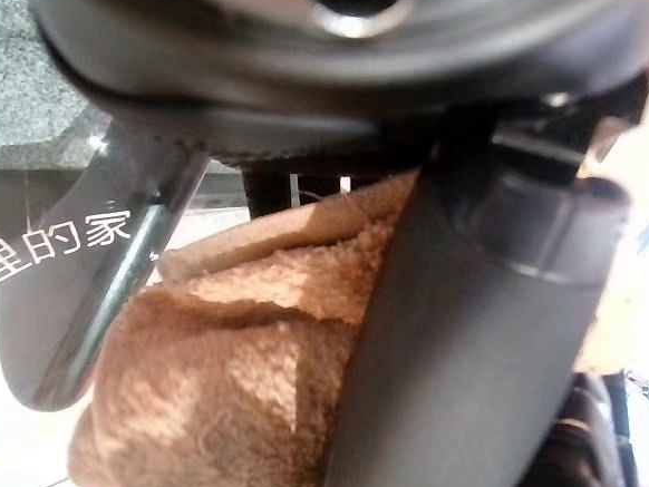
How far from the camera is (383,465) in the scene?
67 mm

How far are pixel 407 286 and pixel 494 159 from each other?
0.089 ft

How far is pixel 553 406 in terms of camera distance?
59 mm

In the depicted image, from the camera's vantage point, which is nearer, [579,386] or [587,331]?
[587,331]

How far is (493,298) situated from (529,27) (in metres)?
0.040

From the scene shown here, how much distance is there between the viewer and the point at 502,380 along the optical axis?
0.058 meters

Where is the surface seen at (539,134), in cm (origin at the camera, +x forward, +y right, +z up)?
(5.6, 3.6, 1.8)

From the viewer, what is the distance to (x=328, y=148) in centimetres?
6.6

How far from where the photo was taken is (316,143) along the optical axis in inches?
2.51

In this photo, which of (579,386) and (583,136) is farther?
(579,386)

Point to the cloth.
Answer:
(213, 386)

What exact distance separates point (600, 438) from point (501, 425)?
0.056m

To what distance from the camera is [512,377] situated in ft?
0.188

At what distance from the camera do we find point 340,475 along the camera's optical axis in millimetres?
74

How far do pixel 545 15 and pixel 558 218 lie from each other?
0.029m

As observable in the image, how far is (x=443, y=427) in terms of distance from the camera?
0.060 m

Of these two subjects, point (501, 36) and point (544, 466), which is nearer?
point (501, 36)

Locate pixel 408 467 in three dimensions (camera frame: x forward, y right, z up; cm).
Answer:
(6.4, 1.7, -4.4)
